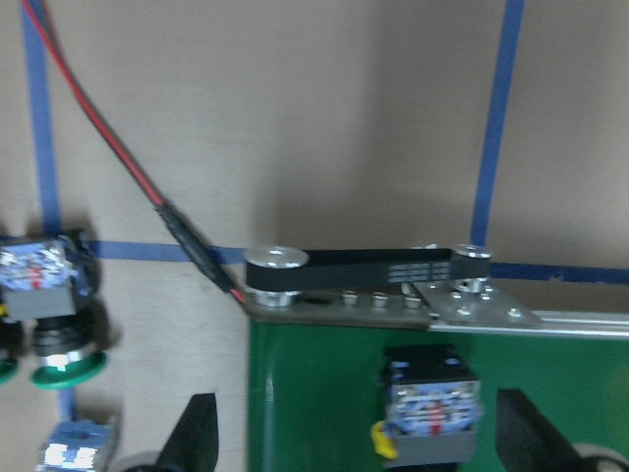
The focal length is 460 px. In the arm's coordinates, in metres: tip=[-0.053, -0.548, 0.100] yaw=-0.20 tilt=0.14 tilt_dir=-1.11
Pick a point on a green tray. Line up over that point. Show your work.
Green tray: pixel (315, 400)
Where the gripper would land: (337, 347)
Offset right in the image ≈ -0.010 m
Offset up in the image ≈ -0.026 m
Image right, in the arm's axes = (cos(yaw), sin(yaw)) = (cos(-0.20), sin(-0.20)) = (0.980, -0.199)
Image up, in the arm's axes = (-sin(yaw), cos(yaw)) = (0.199, 0.980)
Move = offset right · image right + offset up · image up = -0.010 · (0.980, -0.199) + (-0.026) · (0.199, 0.980) = (-0.015, -0.023) m
New position = tip + move = (-0.053, -0.548) + (-0.015, -0.023) = (-0.068, -0.571) m
Distance to move = √((-0.015)² + (-0.023)²) = 0.027 m
Lined up before the move (within 0.02 m)? 0.027 ≥ 0.02, so no
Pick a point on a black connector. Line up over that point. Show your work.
Black connector: pixel (198, 251)
Where the gripper would land: (337, 347)
Offset right in the image ≈ -0.070 m
Offset up in the image ≈ 0.031 m
Image right, in the arm's axes = (cos(yaw), sin(yaw)) = (cos(-0.20), sin(-0.20)) = (0.980, -0.199)
Image up, in the arm's axes = (-sin(yaw), cos(yaw)) = (0.199, 0.980)
Move = offset right · image right + offset up · image up = -0.070 · (0.980, -0.199) + 0.031 · (0.199, 0.980) = (-0.062, 0.044) m
New position = tip + move = (-0.053, -0.548) + (-0.062, 0.044) = (-0.115, -0.504) m
Distance to move = √((-0.062)² + 0.044²) = 0.076 m
Lined up before the move (within 0.02 m)? 0.076 ≥ 0.02, so no
